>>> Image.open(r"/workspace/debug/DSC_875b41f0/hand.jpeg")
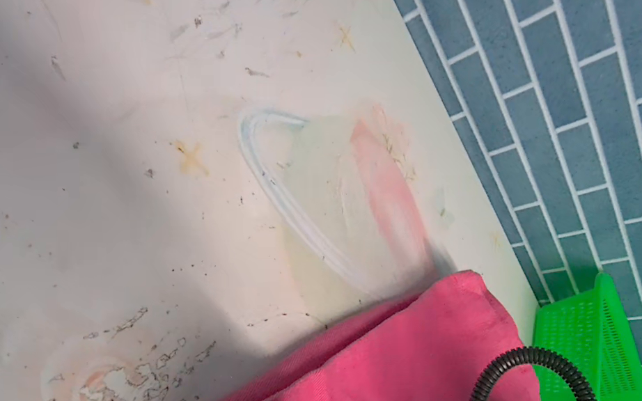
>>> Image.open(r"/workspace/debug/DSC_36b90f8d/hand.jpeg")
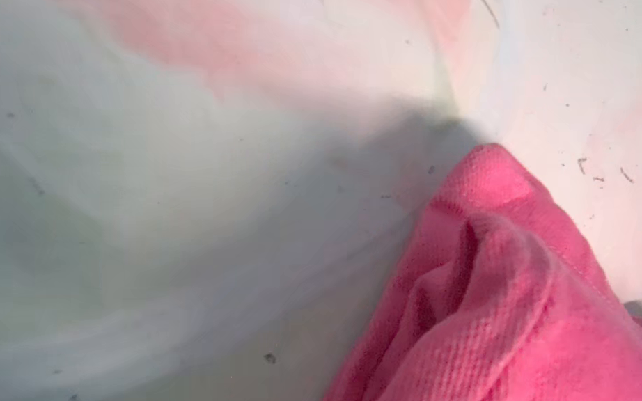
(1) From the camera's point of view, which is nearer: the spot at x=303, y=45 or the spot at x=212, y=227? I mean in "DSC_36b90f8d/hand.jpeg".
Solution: the spot at x=212, y=227
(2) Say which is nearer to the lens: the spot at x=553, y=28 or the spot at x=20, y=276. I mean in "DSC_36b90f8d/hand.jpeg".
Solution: the spot at x=20, y=276
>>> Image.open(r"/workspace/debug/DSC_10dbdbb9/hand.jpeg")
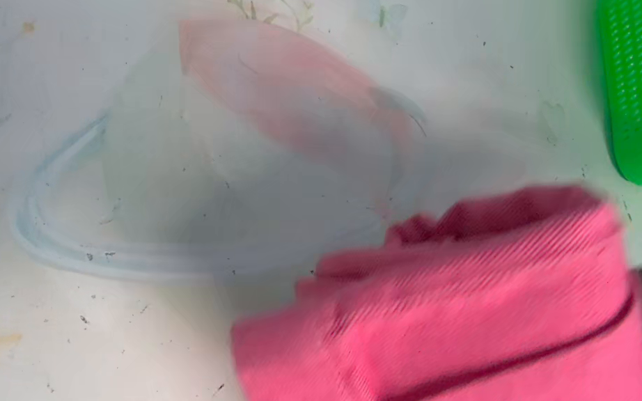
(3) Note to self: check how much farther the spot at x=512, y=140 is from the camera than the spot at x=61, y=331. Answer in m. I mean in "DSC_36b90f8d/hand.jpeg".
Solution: 0.074m
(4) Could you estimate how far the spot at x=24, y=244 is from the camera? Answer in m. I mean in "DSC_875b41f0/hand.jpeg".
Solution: 0.207m
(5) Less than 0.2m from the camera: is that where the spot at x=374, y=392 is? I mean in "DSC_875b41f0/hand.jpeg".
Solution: no
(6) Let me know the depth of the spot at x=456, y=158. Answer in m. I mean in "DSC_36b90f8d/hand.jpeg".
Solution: 0.171m
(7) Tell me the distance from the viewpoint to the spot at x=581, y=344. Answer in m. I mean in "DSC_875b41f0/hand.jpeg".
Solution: 0.590m
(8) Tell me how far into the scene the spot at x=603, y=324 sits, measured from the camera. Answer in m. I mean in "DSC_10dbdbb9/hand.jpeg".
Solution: 0.127m
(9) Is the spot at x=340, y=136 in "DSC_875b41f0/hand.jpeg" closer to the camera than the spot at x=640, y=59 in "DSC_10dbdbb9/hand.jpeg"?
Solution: yes
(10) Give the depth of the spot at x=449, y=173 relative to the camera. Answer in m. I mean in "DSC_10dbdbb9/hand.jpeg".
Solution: 0.373m
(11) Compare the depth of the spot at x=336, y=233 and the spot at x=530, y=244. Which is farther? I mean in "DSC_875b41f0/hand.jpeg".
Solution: the spot at x=530, y=244
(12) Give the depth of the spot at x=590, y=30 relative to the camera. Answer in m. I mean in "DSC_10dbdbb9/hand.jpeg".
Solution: 0.527m
